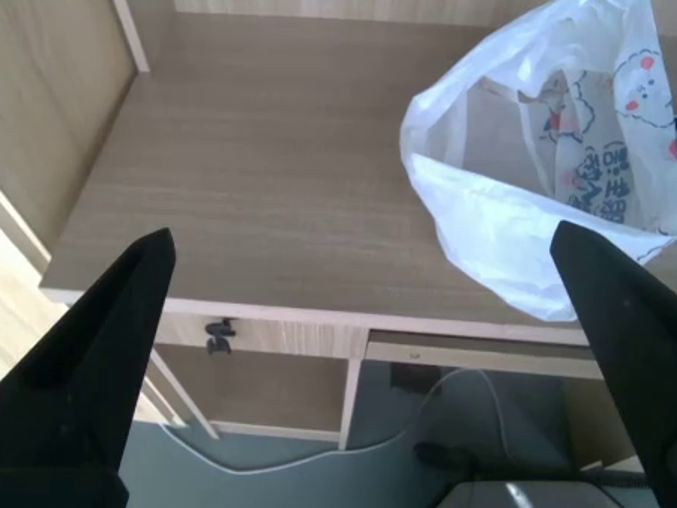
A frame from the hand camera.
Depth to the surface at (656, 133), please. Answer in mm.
490 mm

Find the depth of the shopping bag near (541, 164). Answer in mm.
570 mm

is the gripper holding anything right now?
no, there's nothing between its fingers.

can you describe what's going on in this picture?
the camera looks down at a wood-grain desk with an open white plastic bag at its right side. below the desk there's a drawer, an open cubby and a pale cable running along the grey floor. two black gripper fingers come in from the left and right edges.

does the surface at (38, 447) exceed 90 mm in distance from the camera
No

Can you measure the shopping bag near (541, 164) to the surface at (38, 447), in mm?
581 mm

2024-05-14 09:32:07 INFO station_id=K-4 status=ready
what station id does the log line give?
K-4

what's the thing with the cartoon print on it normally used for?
carrying stuff around

